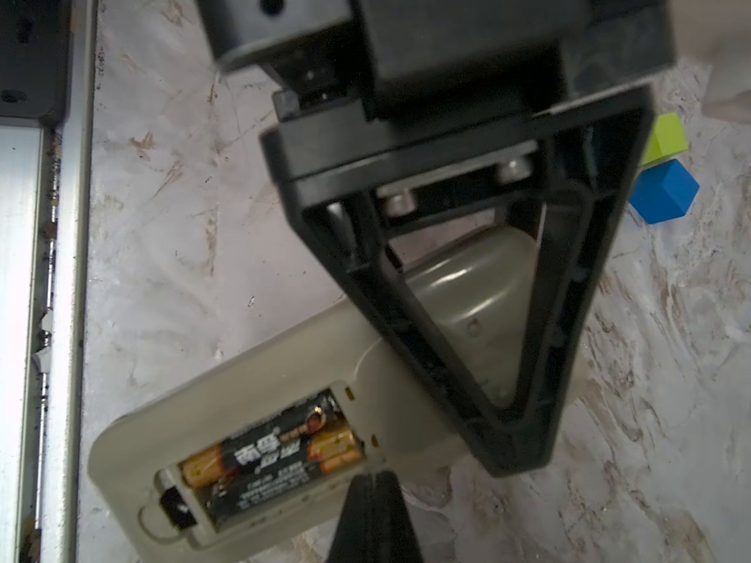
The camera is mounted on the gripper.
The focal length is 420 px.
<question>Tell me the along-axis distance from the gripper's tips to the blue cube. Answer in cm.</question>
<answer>23.2</answer>
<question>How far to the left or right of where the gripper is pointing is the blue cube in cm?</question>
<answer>right 21.9</answer>
